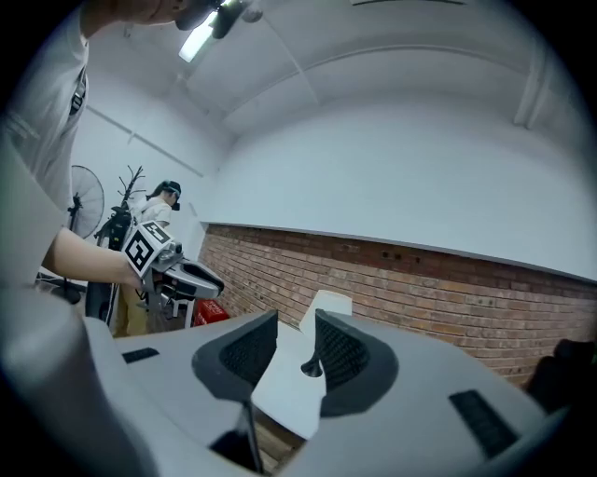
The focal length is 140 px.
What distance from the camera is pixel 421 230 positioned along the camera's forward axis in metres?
0.567

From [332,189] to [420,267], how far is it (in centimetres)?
69.5

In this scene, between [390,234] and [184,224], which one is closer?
[390,234]

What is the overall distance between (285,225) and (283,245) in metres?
0.208

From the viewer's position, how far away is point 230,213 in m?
1.323

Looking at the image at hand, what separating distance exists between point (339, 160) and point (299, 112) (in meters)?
1.057

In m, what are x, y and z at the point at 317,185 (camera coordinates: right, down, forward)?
(0.125, -0.365, 0.912)

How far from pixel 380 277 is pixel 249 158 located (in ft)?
5.688

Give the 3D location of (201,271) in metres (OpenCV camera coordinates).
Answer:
(-0.205, 0.066, 0.257)

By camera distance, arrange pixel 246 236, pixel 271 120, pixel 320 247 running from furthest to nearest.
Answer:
pixel 271 120 > pixel 246 236 > pixel 320 247

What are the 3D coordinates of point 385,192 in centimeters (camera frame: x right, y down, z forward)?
(48.2, -26.5, 69.2)

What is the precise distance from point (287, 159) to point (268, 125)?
989 millimetres

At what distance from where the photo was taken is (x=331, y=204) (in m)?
0.830

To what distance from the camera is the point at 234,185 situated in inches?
56.94

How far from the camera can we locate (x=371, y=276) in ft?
2.470

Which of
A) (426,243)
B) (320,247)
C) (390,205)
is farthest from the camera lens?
(320,247)

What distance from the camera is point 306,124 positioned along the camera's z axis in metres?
1.176

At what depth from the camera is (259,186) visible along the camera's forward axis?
3.969 feet

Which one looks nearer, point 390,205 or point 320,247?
point 390,205

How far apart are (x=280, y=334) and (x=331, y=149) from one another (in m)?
1.328

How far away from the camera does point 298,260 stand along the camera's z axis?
100.7cm

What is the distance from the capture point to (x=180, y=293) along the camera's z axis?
0.198m

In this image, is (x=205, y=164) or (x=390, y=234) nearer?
(x=390, y=234)
